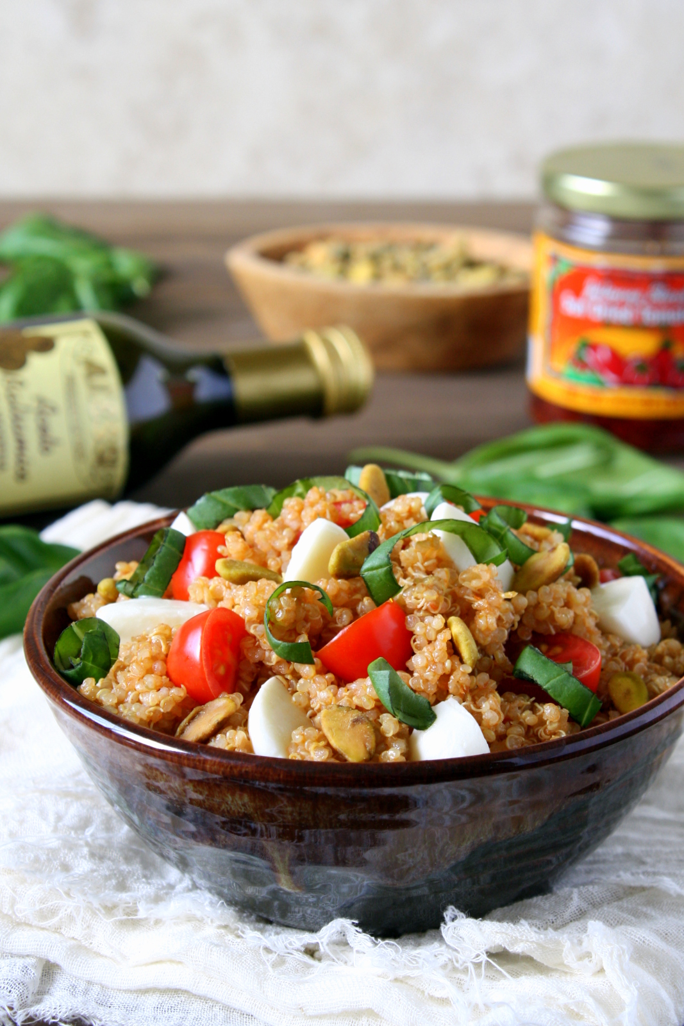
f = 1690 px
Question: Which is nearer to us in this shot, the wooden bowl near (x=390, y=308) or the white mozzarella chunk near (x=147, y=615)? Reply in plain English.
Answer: Looks like the white mozzarella chunk.

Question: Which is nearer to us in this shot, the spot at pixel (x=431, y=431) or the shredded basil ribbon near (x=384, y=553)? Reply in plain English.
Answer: Looks like the shredded basil ribbon near (x=384, y=553).

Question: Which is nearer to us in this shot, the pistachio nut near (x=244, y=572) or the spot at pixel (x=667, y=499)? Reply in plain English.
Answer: Looks like the pistachio nut near (x=244, y=572).

